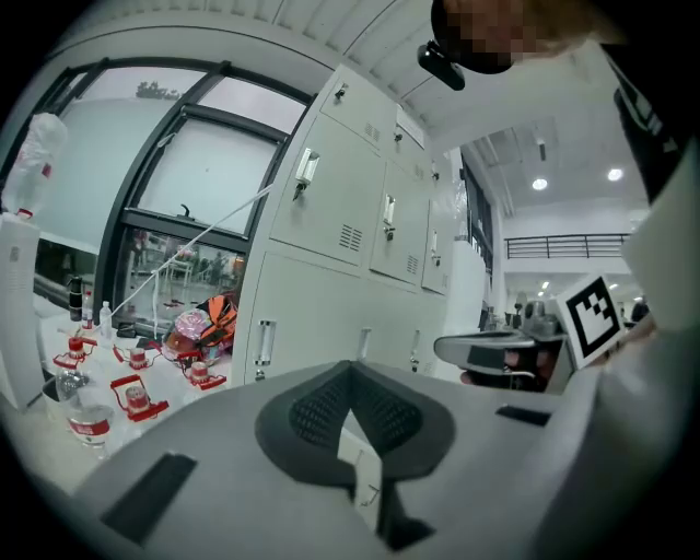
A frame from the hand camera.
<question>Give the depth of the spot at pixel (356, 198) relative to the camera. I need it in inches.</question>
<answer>18.3 inches</answer>
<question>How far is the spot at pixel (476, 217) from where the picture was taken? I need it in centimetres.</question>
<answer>361.5 centimetres</answer>
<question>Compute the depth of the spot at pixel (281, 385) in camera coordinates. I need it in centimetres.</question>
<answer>6.9 centimetres</answer>
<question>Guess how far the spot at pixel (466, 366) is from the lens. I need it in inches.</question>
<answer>5.2 inches</answer>
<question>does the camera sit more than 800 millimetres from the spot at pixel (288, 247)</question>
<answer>No</answer>
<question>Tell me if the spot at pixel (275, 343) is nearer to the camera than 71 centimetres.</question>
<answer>Yes</answer>
